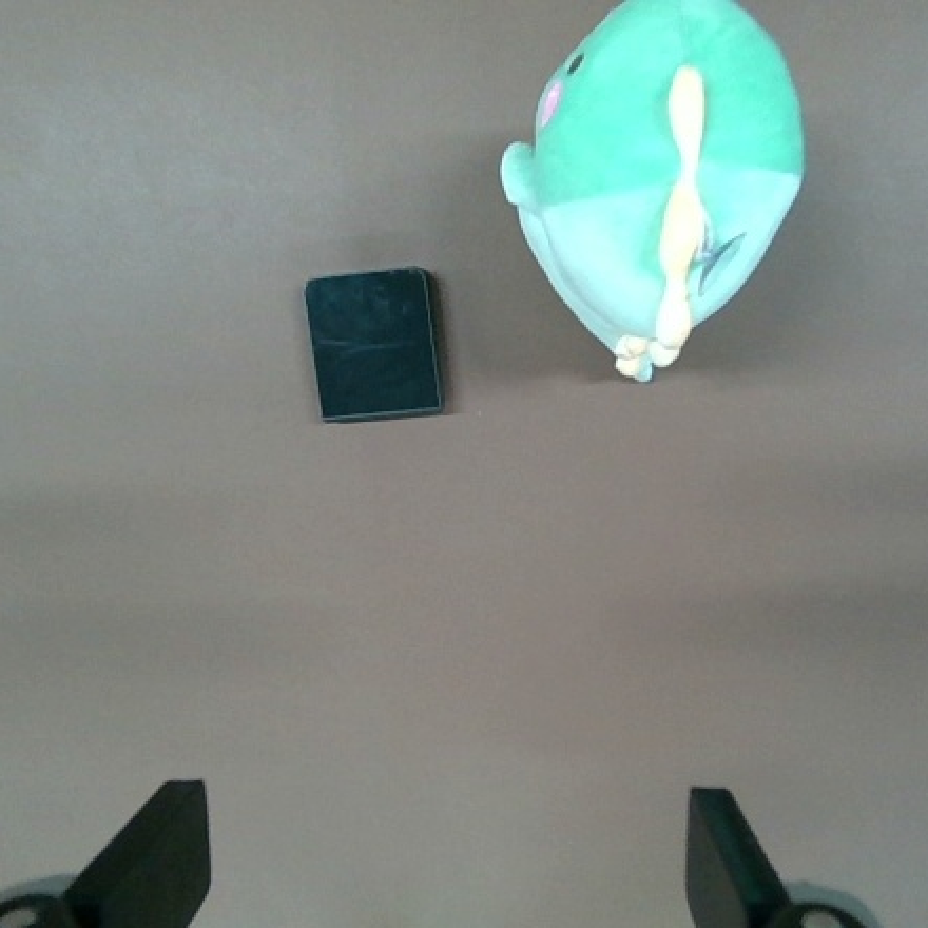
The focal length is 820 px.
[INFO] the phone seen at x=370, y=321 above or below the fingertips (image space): above
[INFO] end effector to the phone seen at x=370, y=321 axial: 325mm
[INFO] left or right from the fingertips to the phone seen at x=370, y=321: left
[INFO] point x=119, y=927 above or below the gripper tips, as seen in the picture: below
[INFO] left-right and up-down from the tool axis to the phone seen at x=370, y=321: 66mm to the left and 132mm up
